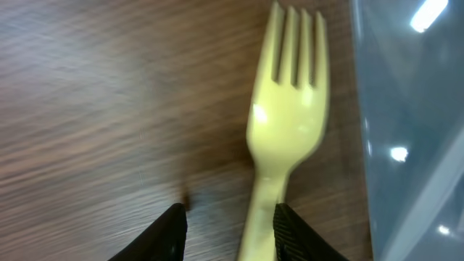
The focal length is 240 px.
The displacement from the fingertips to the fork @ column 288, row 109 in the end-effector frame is two centimetres to the right, four centimetres up and zero centimetres forward.
